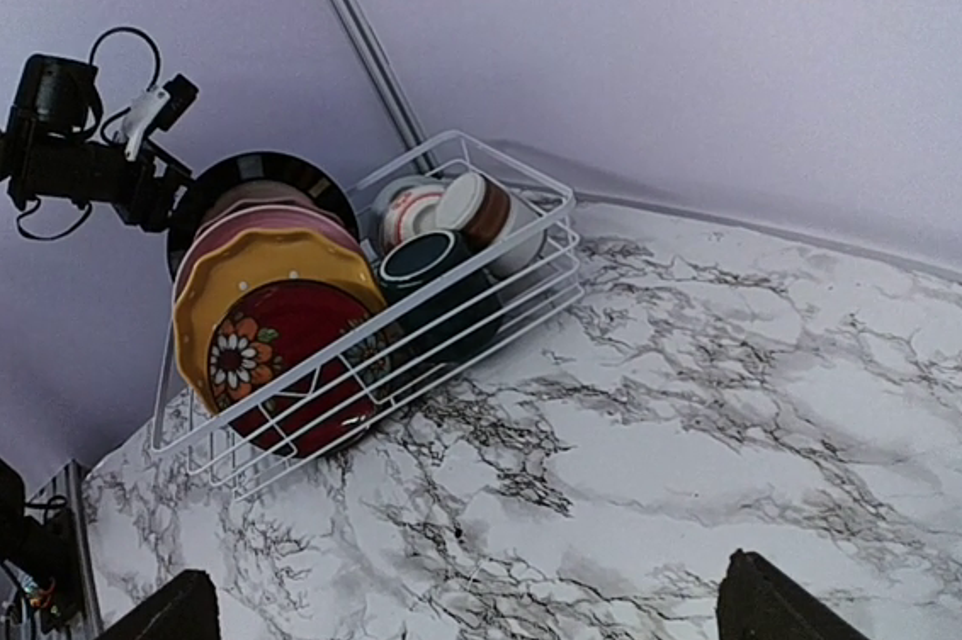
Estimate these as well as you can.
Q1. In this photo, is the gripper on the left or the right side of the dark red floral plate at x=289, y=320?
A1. right

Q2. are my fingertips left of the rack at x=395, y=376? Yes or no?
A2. no

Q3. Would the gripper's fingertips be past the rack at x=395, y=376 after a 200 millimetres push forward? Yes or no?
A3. no

